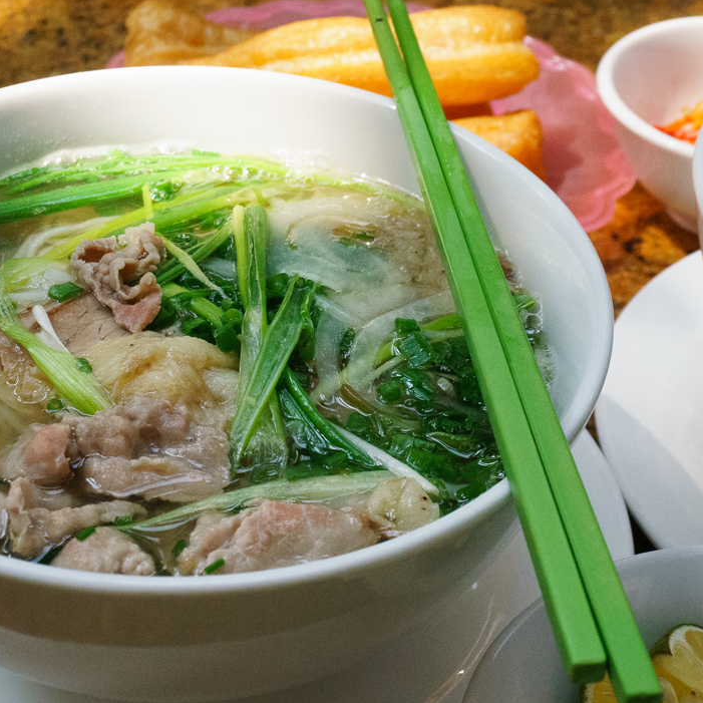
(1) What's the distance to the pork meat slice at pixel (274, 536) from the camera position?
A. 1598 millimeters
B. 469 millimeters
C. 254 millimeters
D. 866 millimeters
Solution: C
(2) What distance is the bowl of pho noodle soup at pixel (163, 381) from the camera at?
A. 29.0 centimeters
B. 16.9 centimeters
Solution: A
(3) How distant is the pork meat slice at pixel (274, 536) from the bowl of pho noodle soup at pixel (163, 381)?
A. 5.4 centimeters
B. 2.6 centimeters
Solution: A
